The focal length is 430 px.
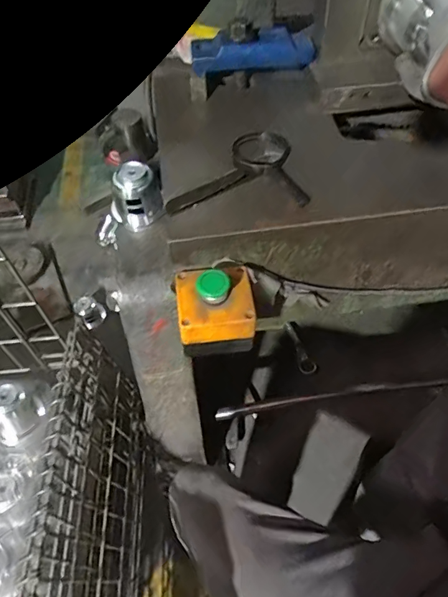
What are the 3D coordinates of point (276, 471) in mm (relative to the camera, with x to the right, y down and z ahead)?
(128, 422, 1055)

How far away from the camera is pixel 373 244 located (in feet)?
1.621

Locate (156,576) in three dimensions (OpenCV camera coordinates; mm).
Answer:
(-144, 592, 921)

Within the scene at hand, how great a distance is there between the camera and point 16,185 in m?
1.538

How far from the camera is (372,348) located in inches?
45.39

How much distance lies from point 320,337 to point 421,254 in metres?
0.648

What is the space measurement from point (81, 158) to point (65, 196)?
20.5 cm

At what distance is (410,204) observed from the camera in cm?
50.0

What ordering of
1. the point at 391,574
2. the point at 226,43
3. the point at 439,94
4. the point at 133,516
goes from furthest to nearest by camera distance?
1. the point at 133,516
2. the point at 226,43
3. the point at 391,574
4. the point at 439,94

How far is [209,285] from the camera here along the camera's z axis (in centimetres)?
43.2

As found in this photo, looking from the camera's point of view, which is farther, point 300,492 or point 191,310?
point 300,492

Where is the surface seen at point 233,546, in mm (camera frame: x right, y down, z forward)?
(10, 283, 493)

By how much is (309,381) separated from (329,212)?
0.700 meters

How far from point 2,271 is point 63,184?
476mm

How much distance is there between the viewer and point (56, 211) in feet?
5.083

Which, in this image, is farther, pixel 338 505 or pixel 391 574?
pixel 338 505

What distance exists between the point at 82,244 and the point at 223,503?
112.0 cm

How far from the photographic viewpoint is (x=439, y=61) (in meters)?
0.391

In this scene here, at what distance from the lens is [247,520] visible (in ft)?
1.719

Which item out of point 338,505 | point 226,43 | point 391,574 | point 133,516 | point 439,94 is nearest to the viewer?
point 439,94

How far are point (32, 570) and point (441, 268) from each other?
2.073 ft

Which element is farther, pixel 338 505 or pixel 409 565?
pixel 338 505

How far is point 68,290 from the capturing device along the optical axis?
1.326 metres
